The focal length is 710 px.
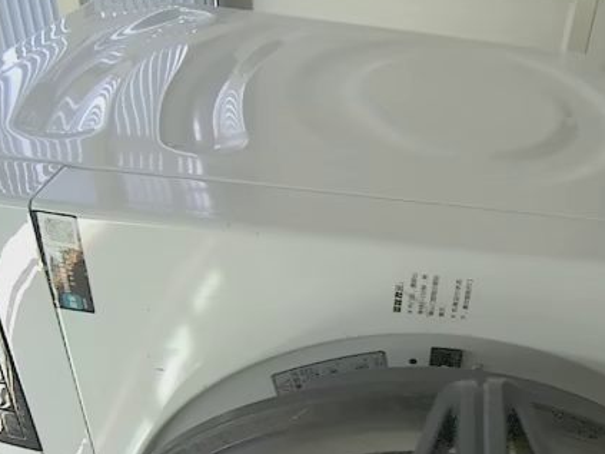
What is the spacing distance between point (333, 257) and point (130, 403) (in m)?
0.190

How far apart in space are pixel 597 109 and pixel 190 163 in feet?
1.247

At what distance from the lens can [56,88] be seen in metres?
0.617

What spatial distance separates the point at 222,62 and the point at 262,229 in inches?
11.17

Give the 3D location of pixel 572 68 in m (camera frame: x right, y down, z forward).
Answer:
(0.293, -0.177, 0.768)

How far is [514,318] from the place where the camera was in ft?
1.403

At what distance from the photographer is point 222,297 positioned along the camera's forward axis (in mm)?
457

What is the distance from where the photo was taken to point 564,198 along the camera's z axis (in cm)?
47.1

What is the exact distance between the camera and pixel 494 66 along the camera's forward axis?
29.01 inches

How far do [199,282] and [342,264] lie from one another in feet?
0.292

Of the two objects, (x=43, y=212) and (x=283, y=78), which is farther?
(x=283, y=78)

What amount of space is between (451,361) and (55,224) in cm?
25.2

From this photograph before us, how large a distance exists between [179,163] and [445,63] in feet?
1.113

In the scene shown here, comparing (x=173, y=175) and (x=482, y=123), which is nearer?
(x=173, y=175)

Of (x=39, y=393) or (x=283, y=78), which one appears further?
(x=283, y=78)

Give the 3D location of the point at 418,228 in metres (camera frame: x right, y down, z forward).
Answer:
(0.070, 0.000, 0.436)

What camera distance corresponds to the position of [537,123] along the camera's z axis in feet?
1.969

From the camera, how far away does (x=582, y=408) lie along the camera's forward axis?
0.398 meters

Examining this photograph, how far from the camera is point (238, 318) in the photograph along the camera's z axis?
1.517ft

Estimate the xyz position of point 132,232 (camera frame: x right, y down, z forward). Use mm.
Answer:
(-97, 6, 448)

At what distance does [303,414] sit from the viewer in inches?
17.08
